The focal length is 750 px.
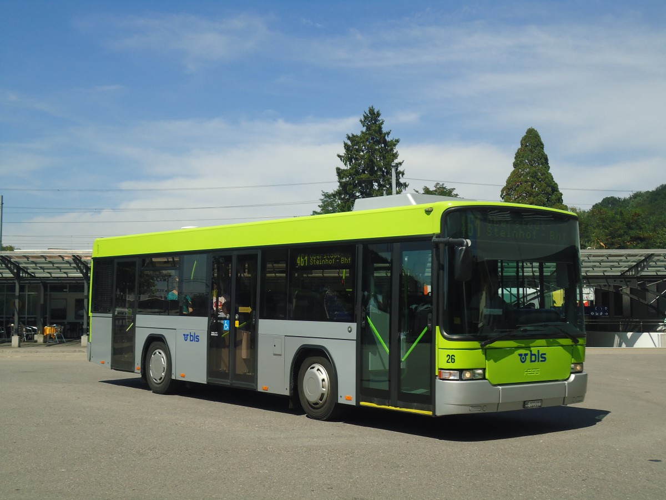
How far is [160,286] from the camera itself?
1450 cm

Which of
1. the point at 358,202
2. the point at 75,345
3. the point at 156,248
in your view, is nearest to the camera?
the point at 358,202

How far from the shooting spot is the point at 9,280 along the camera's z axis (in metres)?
37.2

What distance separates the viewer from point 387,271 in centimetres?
993

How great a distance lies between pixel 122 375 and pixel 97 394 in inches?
171

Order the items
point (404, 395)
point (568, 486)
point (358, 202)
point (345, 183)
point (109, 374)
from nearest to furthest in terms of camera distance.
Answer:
point (568, 486) → point (404, 395) → point (358, 202) → point (109, 374) → point (345, 183)

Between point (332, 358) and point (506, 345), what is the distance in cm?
258

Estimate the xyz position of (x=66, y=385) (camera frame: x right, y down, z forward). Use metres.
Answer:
(-5.66, 2.87, 15.88)

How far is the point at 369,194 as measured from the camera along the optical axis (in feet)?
207

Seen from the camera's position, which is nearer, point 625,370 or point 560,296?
point 560,296

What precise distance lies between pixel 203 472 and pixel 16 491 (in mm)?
1695

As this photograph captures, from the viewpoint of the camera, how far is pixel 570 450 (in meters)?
8.48

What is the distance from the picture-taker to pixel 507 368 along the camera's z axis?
9.30 m

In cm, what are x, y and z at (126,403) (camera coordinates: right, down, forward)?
(-355, 264, 1284)

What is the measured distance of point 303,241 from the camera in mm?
11398

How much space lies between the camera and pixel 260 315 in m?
12.0

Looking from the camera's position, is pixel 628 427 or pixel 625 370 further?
pixel 625 370

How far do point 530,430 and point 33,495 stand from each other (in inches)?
252

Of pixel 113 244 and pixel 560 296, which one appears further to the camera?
pixel 113 244

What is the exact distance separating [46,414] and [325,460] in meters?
5.48

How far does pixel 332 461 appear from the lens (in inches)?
309

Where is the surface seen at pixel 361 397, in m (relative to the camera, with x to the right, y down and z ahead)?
(0.38, 1.99, 10.11)

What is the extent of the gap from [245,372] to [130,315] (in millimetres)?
4068
